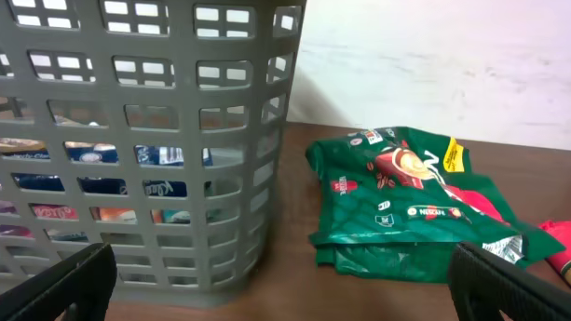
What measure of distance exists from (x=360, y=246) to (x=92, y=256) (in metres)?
0.25

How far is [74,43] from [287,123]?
1.651 ft

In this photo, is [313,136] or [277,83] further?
[313,136]

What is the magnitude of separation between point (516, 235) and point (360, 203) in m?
0.14

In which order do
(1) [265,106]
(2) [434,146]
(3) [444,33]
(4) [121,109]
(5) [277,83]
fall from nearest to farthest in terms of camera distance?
1. (4) [121,109]
2. (5) [277,83]
3. (1) [265,106]
4. (2) [434,146]
5. (3) [444,33]

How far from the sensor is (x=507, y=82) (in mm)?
542

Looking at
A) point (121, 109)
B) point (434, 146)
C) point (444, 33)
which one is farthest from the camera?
point (444, 33)

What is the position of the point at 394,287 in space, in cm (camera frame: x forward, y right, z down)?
(29.5, 10.7, 12.4)

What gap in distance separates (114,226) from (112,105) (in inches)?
3.61

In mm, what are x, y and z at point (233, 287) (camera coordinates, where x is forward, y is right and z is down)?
(268, -46, 113)

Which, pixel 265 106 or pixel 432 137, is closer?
pixel 265 106

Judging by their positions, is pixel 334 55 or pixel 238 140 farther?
pixel 334 55

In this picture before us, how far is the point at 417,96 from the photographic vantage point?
22.53 inches

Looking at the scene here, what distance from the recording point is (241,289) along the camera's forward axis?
0.28 metres

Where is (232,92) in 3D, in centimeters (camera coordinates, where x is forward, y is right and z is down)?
(14.9, -2.6, -3.4)

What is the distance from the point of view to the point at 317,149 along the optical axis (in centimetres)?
41.7

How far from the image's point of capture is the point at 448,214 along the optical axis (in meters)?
0.28

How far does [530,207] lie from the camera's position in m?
0.42

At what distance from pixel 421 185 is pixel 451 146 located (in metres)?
0.16

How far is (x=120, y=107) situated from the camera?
0.14 metres

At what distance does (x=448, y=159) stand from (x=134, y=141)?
1.314ft

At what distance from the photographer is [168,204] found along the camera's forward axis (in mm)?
187

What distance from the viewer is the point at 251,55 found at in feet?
0.46
